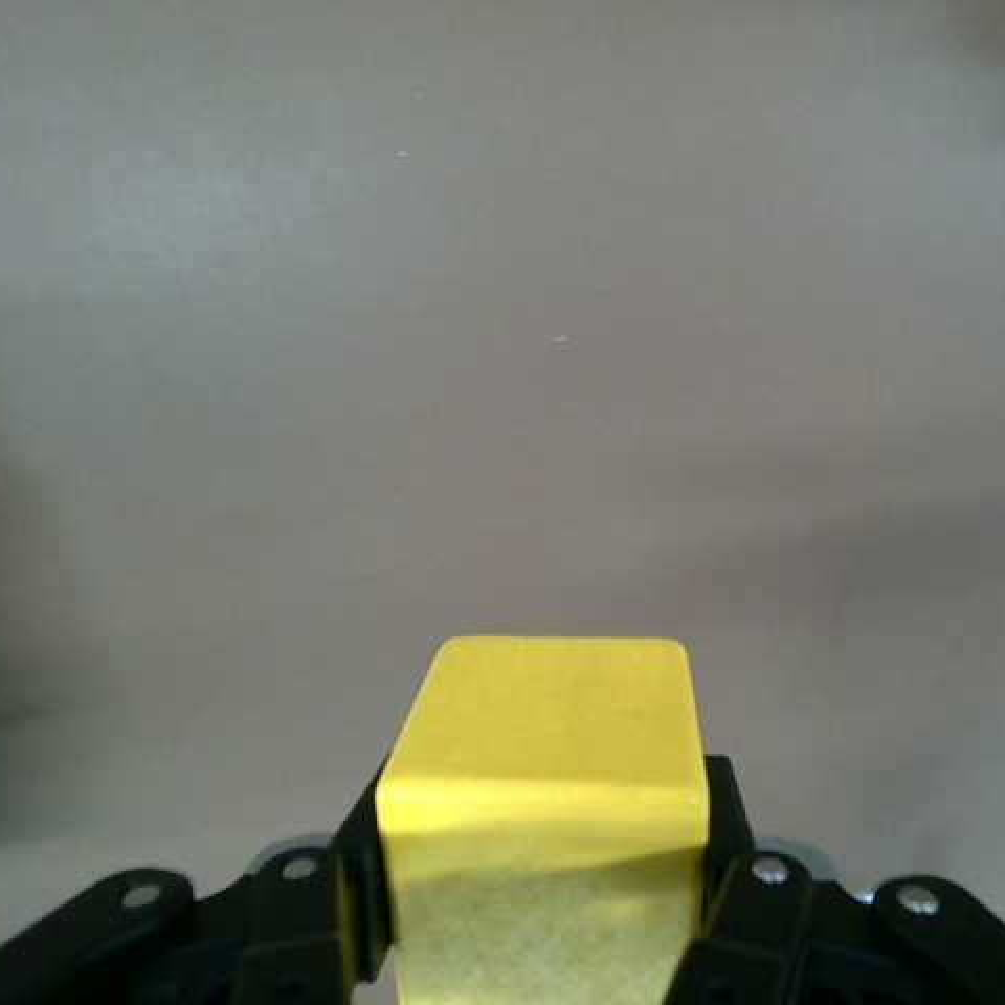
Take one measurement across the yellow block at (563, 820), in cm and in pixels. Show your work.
Actual size ≈ 4.8 cm
Edge pixels: (380, 820), (706, 820)
Apparent size = 706 - 380 = 326 px
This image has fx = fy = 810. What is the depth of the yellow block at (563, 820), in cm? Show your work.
Depth = focal length * actual size / apparent size = 810 * 4.8 / 326 = 11.9 cm
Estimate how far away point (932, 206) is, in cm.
52.2
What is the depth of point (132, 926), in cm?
10.1
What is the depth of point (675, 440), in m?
0.544
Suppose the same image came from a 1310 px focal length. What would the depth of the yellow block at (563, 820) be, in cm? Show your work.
Depth = focal length * actual size / apparent size = 1310 * 4.8 / 326 = 19.3 cm
